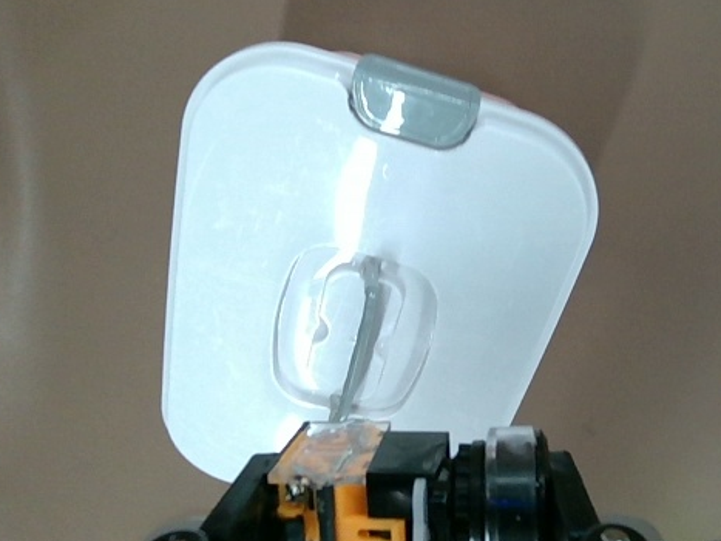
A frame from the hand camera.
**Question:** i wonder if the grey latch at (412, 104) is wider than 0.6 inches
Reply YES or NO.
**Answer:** YES

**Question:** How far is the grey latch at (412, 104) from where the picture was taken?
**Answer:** Estimated at 12.0 inches.

